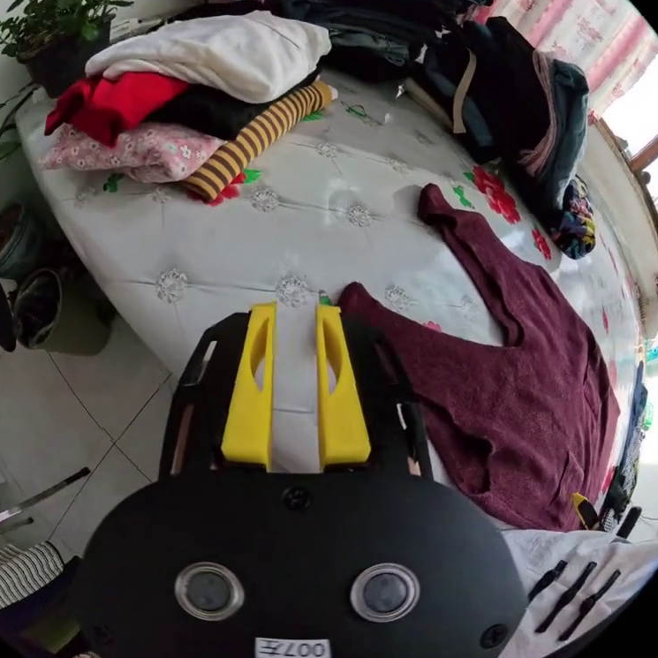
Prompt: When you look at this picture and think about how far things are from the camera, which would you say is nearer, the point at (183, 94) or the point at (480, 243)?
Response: point at (183, 94)

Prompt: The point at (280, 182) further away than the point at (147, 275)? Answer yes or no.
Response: yes

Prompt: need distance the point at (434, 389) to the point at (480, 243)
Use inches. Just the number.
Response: 9.9

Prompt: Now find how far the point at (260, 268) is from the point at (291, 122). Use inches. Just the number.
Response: 9.5

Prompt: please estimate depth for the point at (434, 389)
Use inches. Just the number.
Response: 11.2

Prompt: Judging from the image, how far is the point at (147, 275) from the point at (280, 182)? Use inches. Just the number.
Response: 8.1

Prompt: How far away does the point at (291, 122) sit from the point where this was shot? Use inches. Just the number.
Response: 11.3

